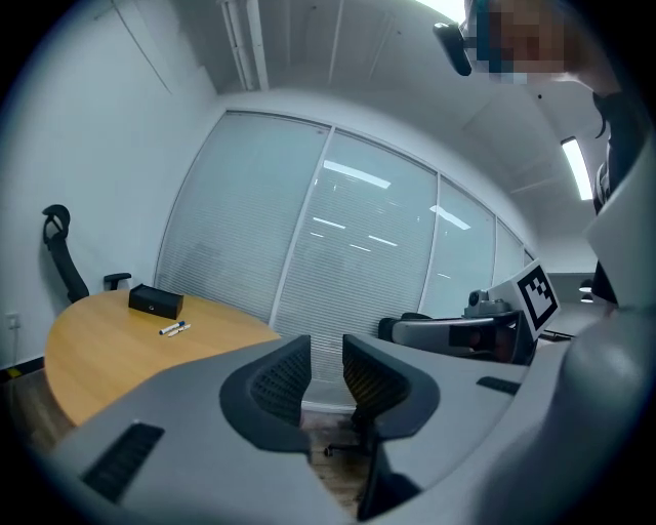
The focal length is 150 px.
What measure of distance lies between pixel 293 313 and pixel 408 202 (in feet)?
4.585

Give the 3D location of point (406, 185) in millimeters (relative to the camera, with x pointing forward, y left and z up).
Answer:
(1308, -743, 730)

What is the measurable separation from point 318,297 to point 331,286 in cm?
13.5

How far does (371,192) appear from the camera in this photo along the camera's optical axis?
1.257 meters

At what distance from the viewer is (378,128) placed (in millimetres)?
1288

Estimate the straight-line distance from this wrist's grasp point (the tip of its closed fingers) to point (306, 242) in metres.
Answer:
1.097

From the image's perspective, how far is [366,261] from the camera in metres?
1.229

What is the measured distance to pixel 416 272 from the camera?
1287 mm

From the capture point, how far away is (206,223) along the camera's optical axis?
1.075 metres

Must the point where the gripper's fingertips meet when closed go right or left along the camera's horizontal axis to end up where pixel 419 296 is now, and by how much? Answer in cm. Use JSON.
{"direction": "right", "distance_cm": 82.6}

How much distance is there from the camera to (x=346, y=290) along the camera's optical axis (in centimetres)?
120.2

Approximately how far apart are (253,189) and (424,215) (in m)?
1.559

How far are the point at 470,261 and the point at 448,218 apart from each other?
0.574 metres

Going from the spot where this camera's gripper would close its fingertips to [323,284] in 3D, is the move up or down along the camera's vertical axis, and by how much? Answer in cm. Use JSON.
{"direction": "down", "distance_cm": 12.7}

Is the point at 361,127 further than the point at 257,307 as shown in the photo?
Yes

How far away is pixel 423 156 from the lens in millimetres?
1343

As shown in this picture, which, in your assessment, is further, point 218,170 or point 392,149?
point 392,149

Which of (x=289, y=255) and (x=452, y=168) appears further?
(x=452, y=168)

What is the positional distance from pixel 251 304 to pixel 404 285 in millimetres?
1274

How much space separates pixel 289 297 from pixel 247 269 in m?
0.394

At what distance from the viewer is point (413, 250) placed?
1290 mm

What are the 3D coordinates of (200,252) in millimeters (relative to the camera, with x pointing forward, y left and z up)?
(1063, 1057, 69)

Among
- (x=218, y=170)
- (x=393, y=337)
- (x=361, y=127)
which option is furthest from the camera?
(x=361, y=127)

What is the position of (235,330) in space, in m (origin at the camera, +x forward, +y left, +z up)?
(0.755, 0.528, -0.394)

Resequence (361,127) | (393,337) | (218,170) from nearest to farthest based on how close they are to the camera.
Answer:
1. (393,337)
2. (218,170)
3. (361,127)

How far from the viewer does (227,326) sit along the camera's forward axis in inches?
30.05

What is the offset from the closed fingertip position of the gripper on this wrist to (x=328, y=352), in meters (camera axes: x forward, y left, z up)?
(1.054, 0.010, -0.695)
